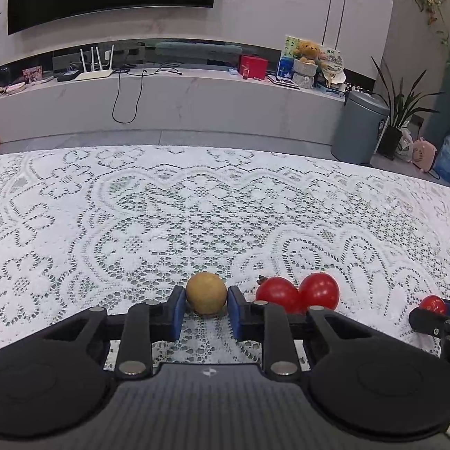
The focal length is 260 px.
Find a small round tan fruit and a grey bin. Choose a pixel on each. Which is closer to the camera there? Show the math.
Small round tan fruit: at (206, 291), depth ≈ 14.7 cm
Grey bin: at (364, 116), depth ≈ 107.1 cm
Comparison: 14.7 < 107.1
Closer to the camera: small round tan fruit
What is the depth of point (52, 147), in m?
1.150
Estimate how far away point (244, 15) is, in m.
1.078
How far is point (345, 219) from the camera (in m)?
0.253
